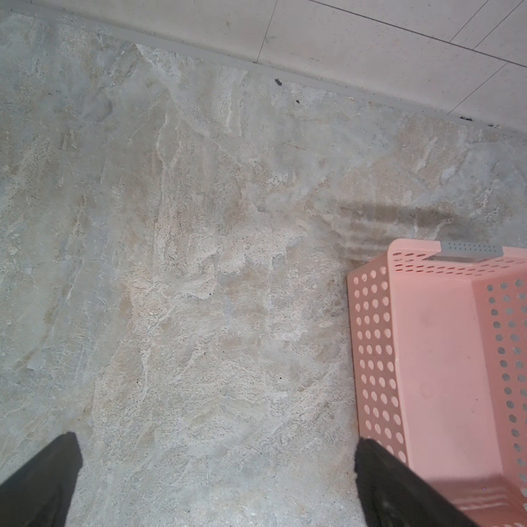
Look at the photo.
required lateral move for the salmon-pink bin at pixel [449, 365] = right
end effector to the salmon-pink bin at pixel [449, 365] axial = 219 mm
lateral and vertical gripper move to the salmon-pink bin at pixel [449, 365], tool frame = right: 290 mm, then down: 176 mm
